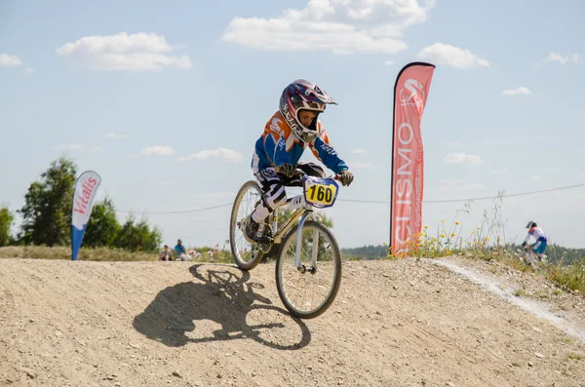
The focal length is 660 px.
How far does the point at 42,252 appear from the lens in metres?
27.0

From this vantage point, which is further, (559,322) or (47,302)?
(559,322)

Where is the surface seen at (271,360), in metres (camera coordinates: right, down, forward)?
(-0.19, 1.52, 6.04)

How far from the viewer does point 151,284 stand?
7.21m

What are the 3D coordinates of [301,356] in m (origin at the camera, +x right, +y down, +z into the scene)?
(0.09, 1.52, 6.21)

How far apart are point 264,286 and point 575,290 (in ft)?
16.6

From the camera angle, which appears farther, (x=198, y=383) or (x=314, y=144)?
(x=314, y=144)

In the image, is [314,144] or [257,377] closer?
[257,377]

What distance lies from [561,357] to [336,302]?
2665 millimetres

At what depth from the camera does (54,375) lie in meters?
5.25

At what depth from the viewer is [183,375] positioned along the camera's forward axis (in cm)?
554

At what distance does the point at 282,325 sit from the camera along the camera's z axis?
6781mm

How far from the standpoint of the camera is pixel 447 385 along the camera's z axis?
6.29 meters

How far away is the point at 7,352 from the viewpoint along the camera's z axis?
5.46 m

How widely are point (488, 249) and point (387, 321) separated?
13.2ft

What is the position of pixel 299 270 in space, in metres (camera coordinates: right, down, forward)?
(0.07, 0.77, 6.66)

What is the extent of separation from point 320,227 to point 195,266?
82.5 inches

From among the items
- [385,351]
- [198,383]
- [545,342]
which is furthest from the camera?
[545,342]

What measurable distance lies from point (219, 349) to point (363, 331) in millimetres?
1695

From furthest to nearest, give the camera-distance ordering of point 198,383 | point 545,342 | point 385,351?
1. point 545,342
2. point 385,351
3. point 198,383

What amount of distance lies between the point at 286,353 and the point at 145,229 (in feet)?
108

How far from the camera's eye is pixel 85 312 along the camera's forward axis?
6305 millimetres

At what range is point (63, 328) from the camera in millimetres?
5926
